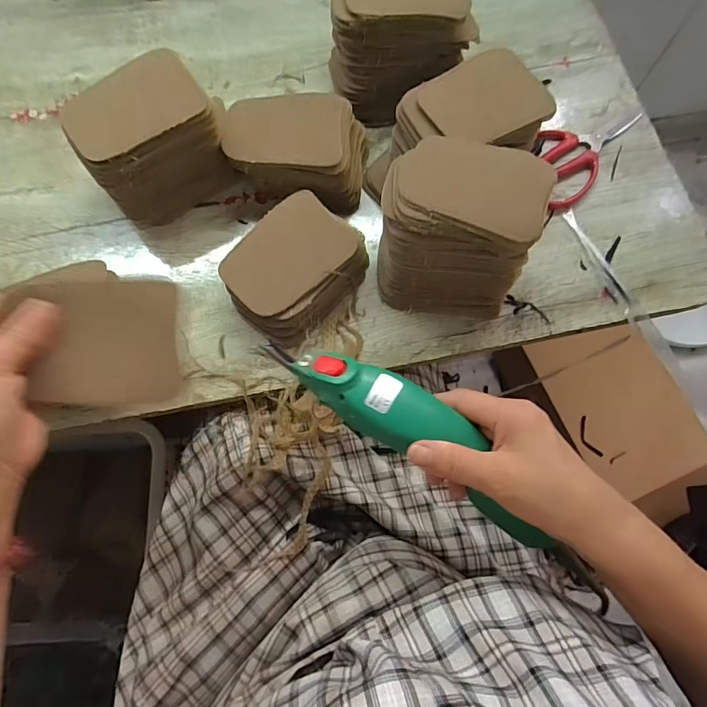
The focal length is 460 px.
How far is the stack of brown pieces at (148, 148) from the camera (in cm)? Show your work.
Opposite edges: (115, 70), (198, 204)
Actual span ~ 15.5 cm
Span in pixels = sqrt((198 - 115)**2 + (204 - 70)**2) = 158 px
Distance from the camera = focal length * actual span / span in pixels = 460 * 15.5 / 158 = 45.1 cm
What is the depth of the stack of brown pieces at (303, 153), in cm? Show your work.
Opposite edges: (221, 148), (367, 148)
Actual span ~ 15.2 cm
Span in pixels = 367 - 221 = 146 px
Distance from the camera = focal length * actual span / span in pixels = 460 * 15.2 / 146 = 47.9 cm
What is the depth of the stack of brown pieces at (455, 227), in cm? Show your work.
Opposite edges: (465, 139), (465, 314)
Actual span ~ 16.0 cm
Span in pixels = 314 - 139 = 175 px
Distance from the camera = focal length * actual span / span in pixels = 460 * 16.0 / 175 = 42.1 cm
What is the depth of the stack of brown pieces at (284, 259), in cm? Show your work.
Opposite edges: (244, 319), (344, 219)
Actual span ~ 13.6 cm
Span in pixels = sqrt((344 - 244)**2 + (319 - 219)**2) = 141 px
Distance from the camera = focal length * actual span / span in pixels = 460 * 13.6 / 141 = 44.4 cm
